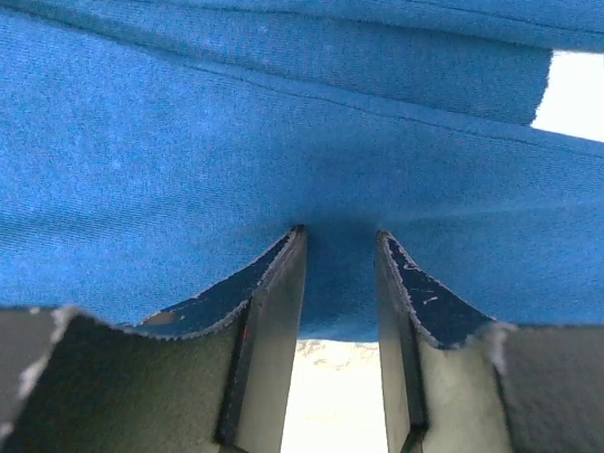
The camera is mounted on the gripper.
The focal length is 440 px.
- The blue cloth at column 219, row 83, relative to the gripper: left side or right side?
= left
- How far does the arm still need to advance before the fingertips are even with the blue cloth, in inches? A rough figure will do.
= 1
